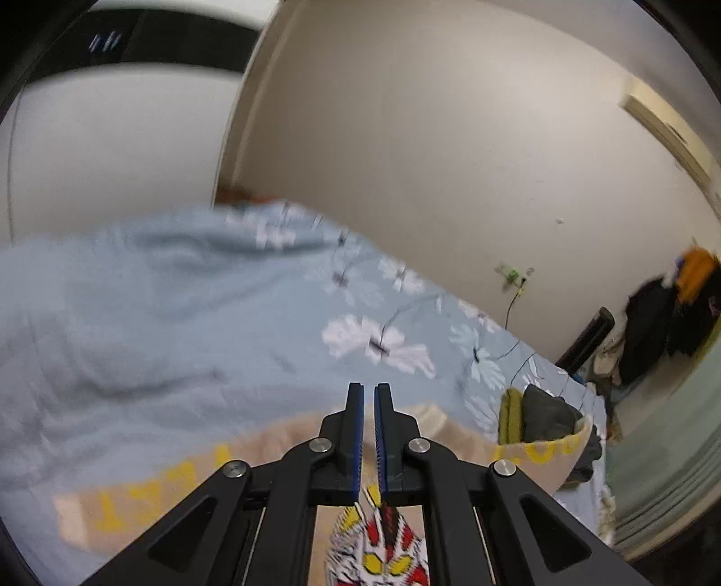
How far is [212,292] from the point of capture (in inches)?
19.74

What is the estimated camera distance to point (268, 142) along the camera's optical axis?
2156mm

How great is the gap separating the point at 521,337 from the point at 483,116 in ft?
5.075

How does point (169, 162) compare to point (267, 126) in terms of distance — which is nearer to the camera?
point (169, 162)

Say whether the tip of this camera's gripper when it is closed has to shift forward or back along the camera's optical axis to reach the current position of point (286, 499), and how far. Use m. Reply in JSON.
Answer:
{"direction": "back", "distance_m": 0.078}

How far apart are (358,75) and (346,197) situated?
3.422ft

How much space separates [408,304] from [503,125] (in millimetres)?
1487

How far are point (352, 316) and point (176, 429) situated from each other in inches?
17.25

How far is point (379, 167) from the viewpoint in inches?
71.02

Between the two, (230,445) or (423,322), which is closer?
(230,445)

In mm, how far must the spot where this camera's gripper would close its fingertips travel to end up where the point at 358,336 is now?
453

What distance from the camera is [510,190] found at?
57.23 inches

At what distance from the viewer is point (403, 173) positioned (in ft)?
5.723

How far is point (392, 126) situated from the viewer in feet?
5.339

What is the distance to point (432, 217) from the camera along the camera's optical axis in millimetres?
1777

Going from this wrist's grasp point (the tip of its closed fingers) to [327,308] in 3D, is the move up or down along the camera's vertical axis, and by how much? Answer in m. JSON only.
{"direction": "up", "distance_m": 0.047}

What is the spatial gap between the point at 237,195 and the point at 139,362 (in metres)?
2.751

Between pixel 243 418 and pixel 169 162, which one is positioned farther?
pixel 169 162

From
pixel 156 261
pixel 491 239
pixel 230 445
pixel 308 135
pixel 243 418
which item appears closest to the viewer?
pixel 230 445

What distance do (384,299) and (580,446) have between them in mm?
590

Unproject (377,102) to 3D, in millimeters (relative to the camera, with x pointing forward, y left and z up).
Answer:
(1587, -97, 1542)

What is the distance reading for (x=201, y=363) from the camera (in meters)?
0.358

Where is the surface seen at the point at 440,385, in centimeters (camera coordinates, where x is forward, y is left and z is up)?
(54.8, -15.7, -14.9)

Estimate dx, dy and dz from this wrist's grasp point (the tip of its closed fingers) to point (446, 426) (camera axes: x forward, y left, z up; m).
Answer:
(0.211, -0.111, -0.117)

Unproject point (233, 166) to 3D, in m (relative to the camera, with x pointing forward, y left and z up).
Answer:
(2.394, 1.386, 1.562)

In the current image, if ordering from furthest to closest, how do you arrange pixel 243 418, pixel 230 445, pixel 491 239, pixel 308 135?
pixel 308 135, pixel 491 239, pixel 243 418, pixel 230 445

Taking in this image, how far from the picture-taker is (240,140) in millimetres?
2247
